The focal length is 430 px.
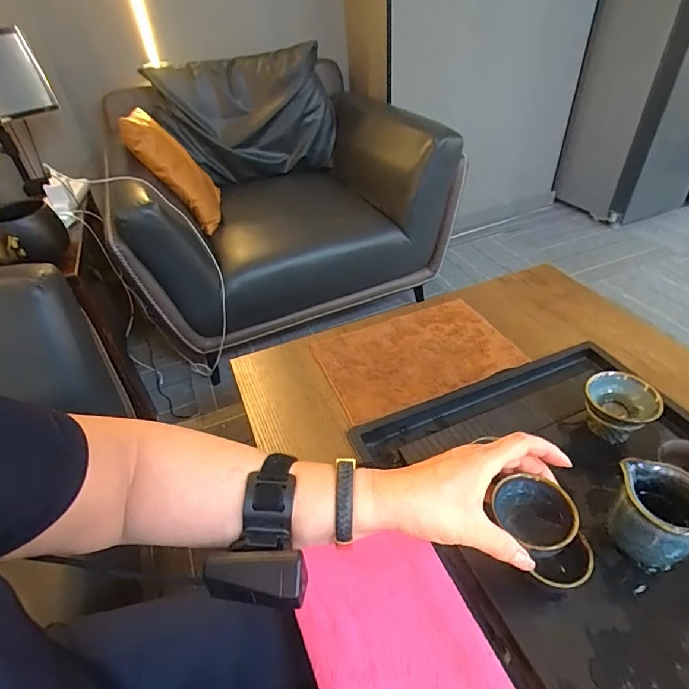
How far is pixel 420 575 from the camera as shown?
1.280ft

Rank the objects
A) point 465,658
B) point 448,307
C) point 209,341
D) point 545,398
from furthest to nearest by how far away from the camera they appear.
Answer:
point 209,341
point 448,307
point 545,398
point 465,658

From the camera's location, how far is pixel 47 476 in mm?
243

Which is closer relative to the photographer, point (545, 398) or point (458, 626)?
point (458, 626)

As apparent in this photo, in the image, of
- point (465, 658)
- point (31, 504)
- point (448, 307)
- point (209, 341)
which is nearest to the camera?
point (31, 504)

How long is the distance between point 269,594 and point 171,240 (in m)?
0.926

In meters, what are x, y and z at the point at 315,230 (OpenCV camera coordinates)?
(-0.091, -0.353, 1.350)

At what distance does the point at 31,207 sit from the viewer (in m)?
0.908

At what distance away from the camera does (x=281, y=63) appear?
4.602ft

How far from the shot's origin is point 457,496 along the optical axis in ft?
1.034

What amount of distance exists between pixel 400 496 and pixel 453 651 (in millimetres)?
147

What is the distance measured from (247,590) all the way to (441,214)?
1305 millimetres

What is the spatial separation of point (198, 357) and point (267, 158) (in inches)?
29.39

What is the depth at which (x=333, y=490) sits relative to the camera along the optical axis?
32.5cm

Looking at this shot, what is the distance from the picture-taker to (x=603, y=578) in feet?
1.307

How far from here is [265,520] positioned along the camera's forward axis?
1.036 ft

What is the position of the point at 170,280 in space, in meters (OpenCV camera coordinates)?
(-0.451, -0.166, 1.129)

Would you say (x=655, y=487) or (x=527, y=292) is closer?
(x=655, y=487)

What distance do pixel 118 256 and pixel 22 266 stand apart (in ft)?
0.904

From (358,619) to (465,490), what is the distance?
0.160m

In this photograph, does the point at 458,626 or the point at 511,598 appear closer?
the point at 458,626

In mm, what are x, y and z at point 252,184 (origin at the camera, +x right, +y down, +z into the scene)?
(-331, -573, 1556)

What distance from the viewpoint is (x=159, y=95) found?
4.488 ft
